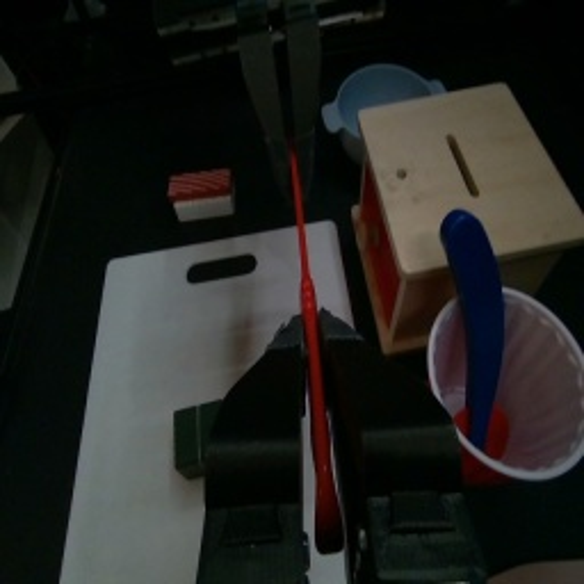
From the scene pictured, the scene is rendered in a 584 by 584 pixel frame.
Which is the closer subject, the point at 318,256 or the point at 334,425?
the point at 334,425

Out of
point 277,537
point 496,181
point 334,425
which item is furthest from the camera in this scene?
point 496,181

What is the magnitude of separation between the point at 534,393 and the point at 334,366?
0.21 metres

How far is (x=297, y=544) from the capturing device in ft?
0.22

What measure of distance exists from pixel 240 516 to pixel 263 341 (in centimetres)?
28.0

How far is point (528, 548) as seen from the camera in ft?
0.89

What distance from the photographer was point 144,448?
31.8 cm

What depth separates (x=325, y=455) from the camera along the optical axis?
0.325 ft

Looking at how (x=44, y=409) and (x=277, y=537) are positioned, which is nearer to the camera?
(x=277, y=537)

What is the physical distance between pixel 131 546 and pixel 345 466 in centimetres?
26.4

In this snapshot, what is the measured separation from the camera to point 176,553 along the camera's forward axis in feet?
0.93

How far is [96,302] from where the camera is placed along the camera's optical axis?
0.38 m

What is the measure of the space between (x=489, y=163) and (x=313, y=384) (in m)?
0.25

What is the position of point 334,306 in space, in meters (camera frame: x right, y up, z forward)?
(0.040, -0.011, 0.358)

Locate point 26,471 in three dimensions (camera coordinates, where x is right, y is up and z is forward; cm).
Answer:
(-24.2, -12.0, 31.8)

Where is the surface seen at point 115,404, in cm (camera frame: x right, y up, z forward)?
(-16.9, -7.9, 33.5)

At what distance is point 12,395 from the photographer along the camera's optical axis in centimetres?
34.7

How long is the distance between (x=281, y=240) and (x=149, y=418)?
189 mm

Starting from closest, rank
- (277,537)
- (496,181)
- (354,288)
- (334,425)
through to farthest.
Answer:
1. (277,537)
2. (334,425)
3. (496,181)
4. (354,288)

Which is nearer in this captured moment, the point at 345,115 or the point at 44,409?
the point at 44,409

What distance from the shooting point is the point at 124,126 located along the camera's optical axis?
492mm

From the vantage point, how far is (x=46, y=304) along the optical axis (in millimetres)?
385

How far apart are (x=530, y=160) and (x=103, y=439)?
15.99 inches
